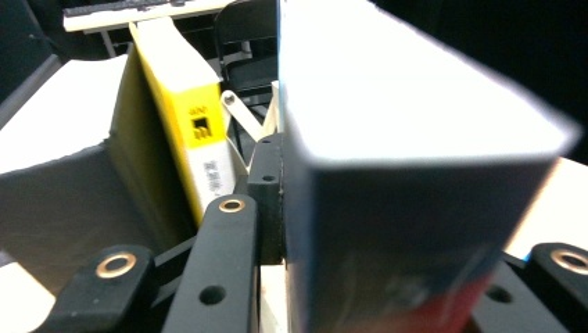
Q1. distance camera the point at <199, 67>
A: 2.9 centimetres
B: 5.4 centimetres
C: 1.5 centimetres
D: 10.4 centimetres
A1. D

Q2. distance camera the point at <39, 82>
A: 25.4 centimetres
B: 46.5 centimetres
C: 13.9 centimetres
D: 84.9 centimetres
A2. C

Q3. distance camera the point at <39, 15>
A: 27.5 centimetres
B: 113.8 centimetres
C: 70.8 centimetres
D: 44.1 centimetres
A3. B

